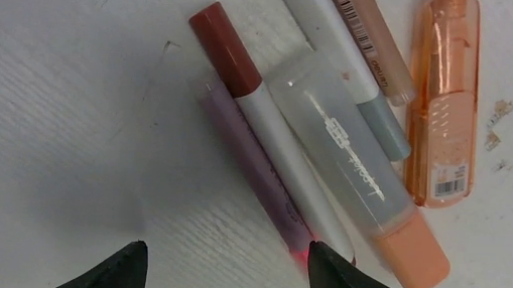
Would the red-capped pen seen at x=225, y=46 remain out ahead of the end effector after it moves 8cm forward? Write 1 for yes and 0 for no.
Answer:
0
